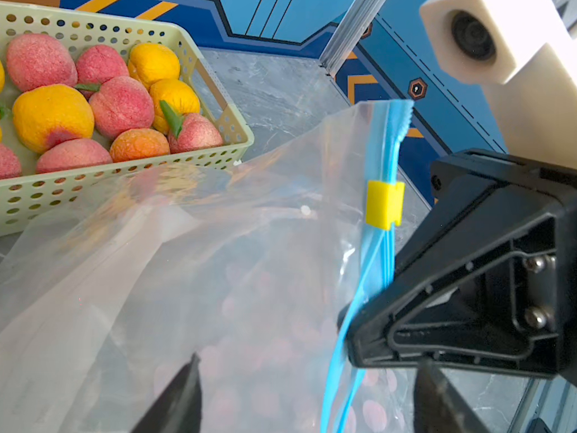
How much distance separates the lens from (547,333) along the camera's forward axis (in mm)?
132

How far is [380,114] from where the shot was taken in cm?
11.5

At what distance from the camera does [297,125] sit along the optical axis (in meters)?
0.661

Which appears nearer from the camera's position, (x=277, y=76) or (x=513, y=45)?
(x=513, y=45)

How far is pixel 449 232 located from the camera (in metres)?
0.136

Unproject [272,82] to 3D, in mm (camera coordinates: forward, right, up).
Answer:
(698, -30, 242)

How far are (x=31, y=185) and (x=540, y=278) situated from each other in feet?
1.119

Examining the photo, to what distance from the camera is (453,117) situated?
0.743 metres

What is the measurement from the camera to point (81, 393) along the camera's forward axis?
317 millimetres

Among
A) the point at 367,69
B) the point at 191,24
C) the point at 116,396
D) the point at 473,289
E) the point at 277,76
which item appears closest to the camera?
the point at 473,289

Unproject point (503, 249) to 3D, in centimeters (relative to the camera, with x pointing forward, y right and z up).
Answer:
(12.5, 7.3, -1.0)

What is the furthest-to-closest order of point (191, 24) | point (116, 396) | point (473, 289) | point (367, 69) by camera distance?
1. point (367, 69)
2. point (191, 24)
3. point (116, 396)
4. point (473, 289)

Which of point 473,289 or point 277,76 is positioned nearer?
point 473,289

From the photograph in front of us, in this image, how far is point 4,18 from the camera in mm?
380

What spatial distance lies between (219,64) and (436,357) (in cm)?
61.6

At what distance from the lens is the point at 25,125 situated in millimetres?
364

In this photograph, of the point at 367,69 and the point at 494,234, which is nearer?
the point at 494,234

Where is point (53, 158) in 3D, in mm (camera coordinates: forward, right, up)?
(346, -208, 51)

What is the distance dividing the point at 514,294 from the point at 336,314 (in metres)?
0.065

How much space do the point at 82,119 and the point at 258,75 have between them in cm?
37.3

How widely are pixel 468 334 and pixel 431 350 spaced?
0.067 feet

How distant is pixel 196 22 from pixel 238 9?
83 mm

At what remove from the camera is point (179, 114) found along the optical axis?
453mm
